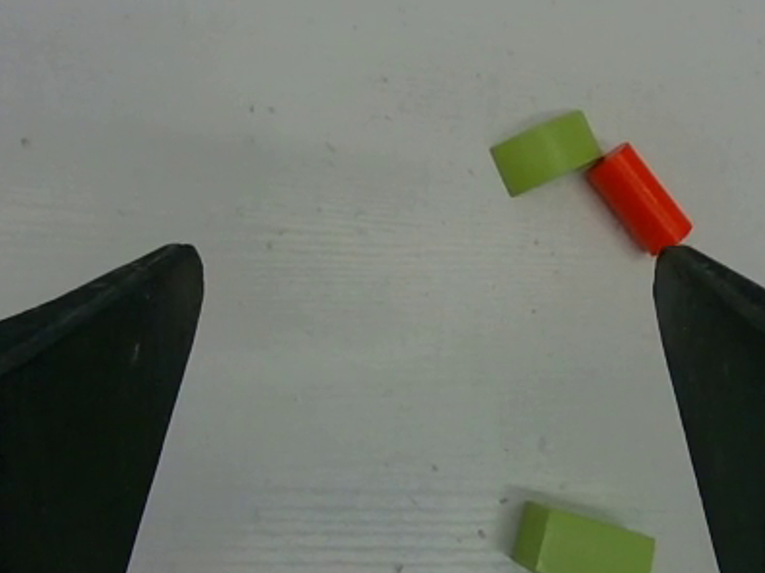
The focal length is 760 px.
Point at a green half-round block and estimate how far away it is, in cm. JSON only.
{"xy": [541, 153], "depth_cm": 34.2}
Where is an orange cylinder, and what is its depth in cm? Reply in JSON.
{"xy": [640, 196], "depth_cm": 34.8}
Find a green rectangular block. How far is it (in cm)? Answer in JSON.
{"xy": [581, 550], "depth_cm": 29.9}
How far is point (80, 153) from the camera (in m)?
0.294
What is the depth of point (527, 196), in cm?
34.9
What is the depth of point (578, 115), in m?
0.355
